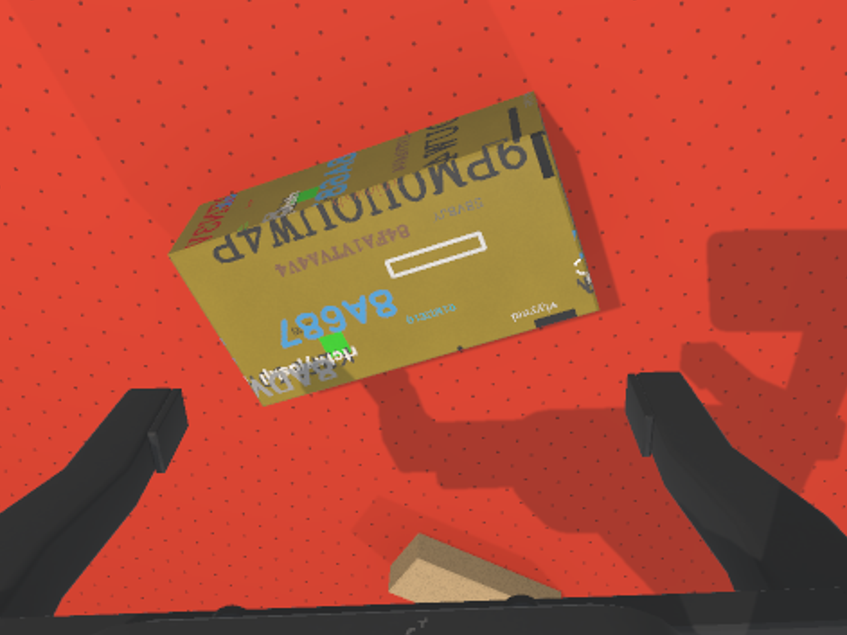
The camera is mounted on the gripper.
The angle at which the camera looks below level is 56 degrees.
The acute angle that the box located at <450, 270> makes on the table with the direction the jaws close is 18 degrees.
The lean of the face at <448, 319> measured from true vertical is 90 degrees.
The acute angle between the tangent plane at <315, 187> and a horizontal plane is 90 degrees.
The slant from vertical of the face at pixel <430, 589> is 90 degrees.
